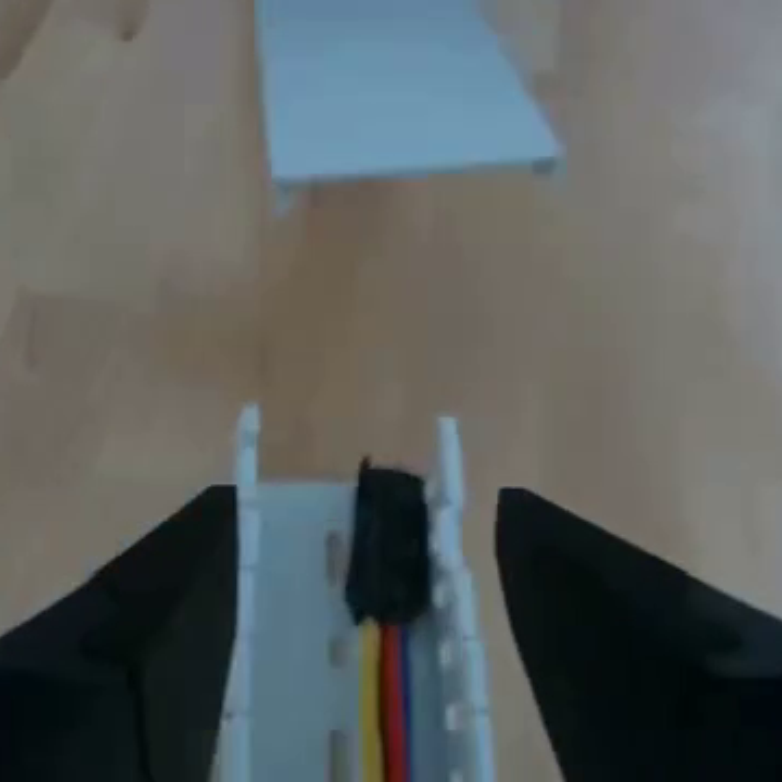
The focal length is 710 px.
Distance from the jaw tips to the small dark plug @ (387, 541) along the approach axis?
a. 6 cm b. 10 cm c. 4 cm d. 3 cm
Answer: a
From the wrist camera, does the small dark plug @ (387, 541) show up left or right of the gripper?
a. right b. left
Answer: a
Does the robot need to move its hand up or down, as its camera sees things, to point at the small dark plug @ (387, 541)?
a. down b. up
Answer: a
